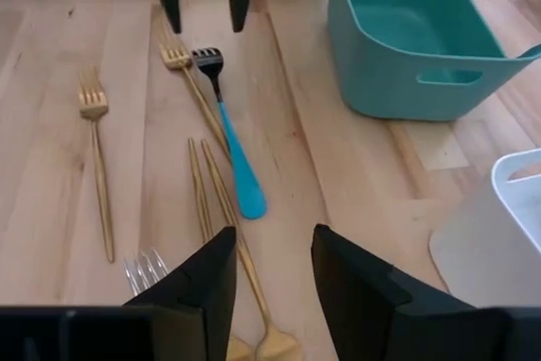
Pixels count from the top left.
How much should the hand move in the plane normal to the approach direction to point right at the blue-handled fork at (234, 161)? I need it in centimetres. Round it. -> left by 2 cm and down by 2 cm
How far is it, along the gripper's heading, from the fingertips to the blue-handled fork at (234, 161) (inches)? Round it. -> ~6 in
